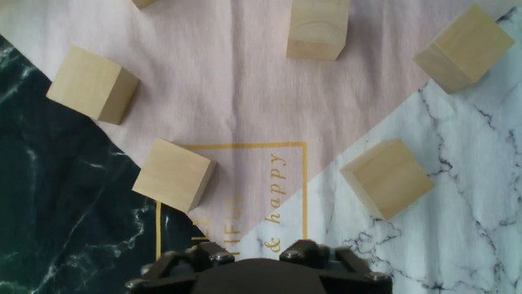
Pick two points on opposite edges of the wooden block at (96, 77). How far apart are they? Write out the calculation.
True size ≈ 6.0 cm
Edges: (81, 113), (106, 58)
Apparent size = √((106 − 81)² + (113 − 58)²) = 60 px
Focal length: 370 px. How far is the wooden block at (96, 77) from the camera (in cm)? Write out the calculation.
Distance from the camera = focal length × true size ÷ apparent size = 370 × 6.0 ÷ 60 = 37.0 cm
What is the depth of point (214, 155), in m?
0.43
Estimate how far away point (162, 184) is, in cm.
37.0
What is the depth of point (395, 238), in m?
0.42
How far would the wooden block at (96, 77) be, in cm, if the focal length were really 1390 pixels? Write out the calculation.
Distance from the camera = focal length × true size ÷ apparent size = 1390 × 6.0 ÷ 60 = 139.0 cm
